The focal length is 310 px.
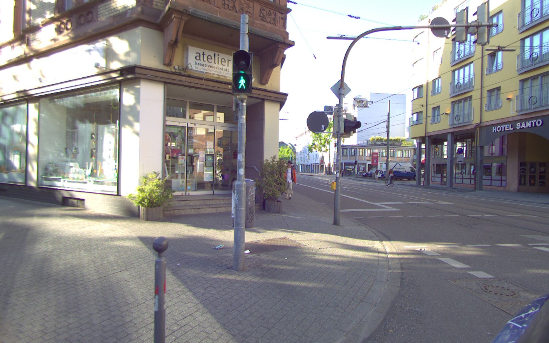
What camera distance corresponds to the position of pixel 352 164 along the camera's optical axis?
6734 centimetres

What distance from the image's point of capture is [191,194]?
30.2 feet

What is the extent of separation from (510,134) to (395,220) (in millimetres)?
22982

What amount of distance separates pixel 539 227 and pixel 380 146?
203 ft

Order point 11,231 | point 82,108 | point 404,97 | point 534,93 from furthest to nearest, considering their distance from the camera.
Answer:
point 404,97 > point 534,93 > point 82,108 > point 11,231

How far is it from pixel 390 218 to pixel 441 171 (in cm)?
3032

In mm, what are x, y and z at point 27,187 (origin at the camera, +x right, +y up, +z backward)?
(-8022, -509, -9922)

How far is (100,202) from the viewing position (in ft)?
26.3

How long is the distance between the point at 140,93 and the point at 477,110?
2681 centimetres

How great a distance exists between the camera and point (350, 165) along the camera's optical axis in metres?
67.5

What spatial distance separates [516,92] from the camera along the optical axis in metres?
21.8

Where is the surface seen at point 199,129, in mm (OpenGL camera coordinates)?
(-2332, 1246, -9554)

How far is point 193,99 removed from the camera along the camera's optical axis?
934 cm

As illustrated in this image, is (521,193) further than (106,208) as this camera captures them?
Yes

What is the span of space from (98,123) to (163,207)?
4671mm

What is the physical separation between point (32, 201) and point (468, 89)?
98.4 ft

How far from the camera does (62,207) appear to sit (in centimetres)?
844

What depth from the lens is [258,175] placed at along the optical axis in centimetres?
941

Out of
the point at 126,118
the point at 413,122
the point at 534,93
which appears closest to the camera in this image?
the point at 126,118

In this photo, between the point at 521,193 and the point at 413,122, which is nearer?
the point at 521,193

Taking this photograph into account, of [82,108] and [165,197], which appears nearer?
[165,197]

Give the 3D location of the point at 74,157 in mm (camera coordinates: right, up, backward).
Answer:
(-6859, 463, -10503)

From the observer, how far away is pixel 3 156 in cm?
1243
